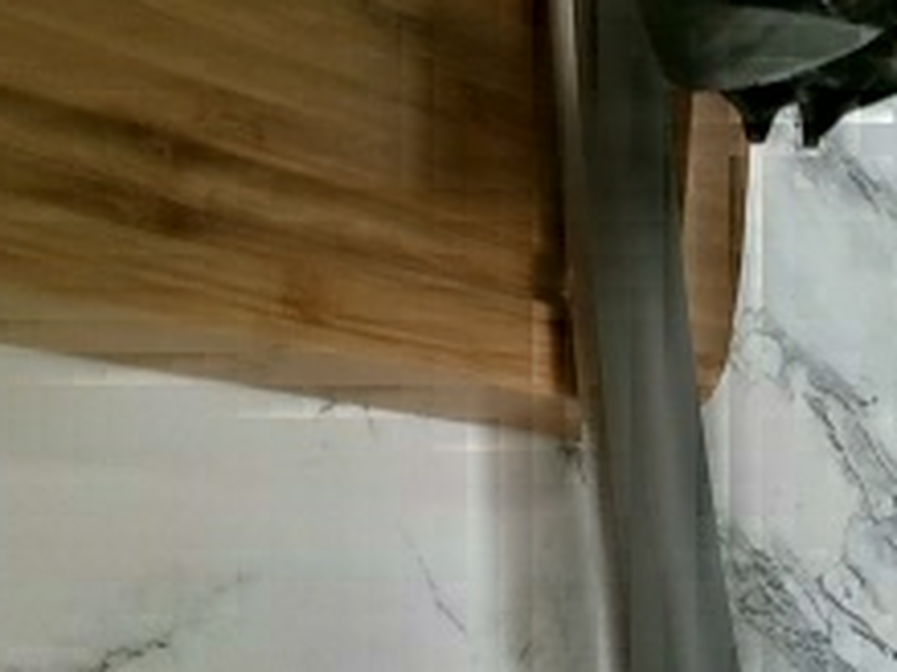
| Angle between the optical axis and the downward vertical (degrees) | 38 |
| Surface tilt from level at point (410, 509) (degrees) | 0 |
